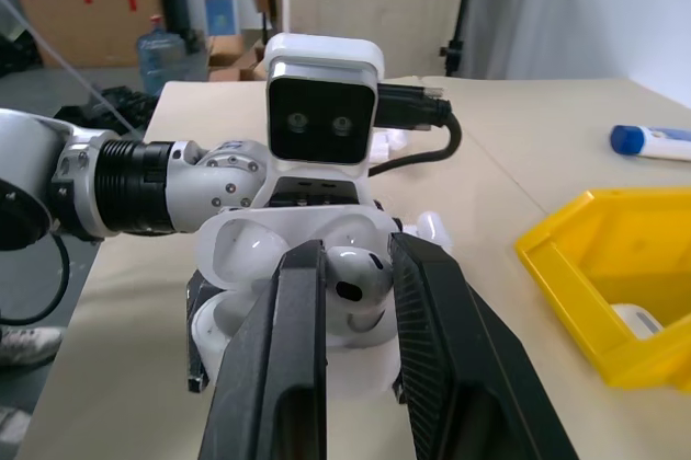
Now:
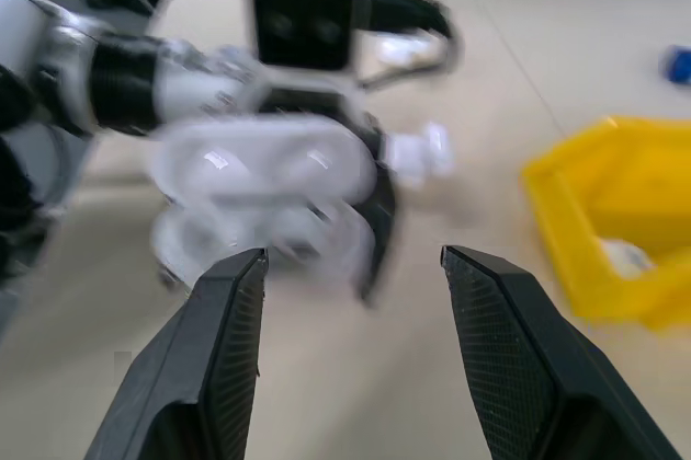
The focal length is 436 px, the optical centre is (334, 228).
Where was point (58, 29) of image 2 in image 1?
[69, 145]
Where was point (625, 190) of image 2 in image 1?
[615, 254]
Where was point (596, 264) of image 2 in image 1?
[611, 327]
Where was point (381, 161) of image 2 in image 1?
hidden
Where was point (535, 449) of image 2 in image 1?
on the gripper
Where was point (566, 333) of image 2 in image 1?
on the gripper
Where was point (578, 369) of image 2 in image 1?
on the gripper
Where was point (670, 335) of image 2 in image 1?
out of view
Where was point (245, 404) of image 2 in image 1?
on the gripper
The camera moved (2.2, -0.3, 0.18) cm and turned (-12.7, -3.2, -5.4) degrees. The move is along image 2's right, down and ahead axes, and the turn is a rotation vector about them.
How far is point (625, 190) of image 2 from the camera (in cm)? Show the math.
Match in image 1: (615, 254)
Lens distortion: small
Without the rotation = (615, 254) rotated by (12.7, 3.2, 5.4) degrees = (653, 185)
Disparity in x = 653 − 625 = 28 px
Pixels from centre = 653 − 334 = 319 px
Depth = (focal length × move right − pixels from centre × move ahead) ÷ disparity = (436 × 2.2 − 319 × 0.18) ÷ 28 = (959.2 − 57.42) ÷ 28 = 901.78 ÷ 28 = 32.2 cm
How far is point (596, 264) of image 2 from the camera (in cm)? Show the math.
Match in image 1: (611, 327)
Lens distortion: small
Without the rotation = (611, 327) rotated by (12.7, 3.2, 5.4) degrees = (631, 257)
Disparity in x = 631 − 596 = 35 px
Pixels from centre = 631 − 334 = 297 px
Depth = (focal length × move right − pixels from centre × move ahead) ÷ disparity = (436 × 2.2 − 297 × 0.18) ÷ 35 = (959.2 − 53.46) ÷ 35 = 905.74 ÷ 35 = 25.9 cm
